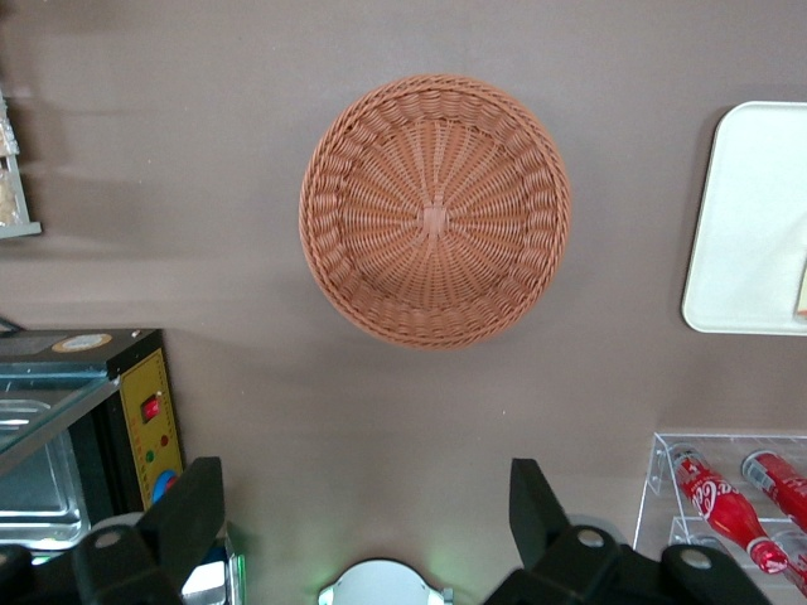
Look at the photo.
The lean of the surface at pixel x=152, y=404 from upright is 2°.
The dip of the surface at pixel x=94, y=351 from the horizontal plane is 90°.
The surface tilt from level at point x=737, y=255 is 1°.
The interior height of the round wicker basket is 1.9 in.
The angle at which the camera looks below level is 75°.
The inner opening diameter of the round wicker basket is 10.8 in.
